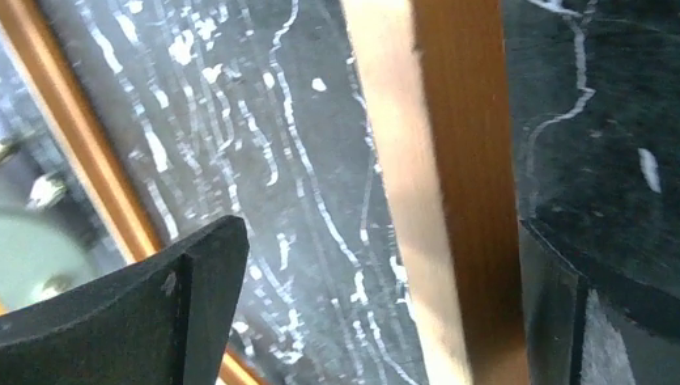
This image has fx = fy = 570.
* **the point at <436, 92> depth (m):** 0.09
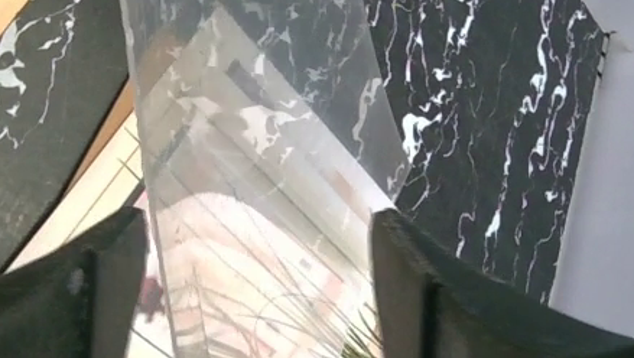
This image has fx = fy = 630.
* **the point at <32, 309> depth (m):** 0.08
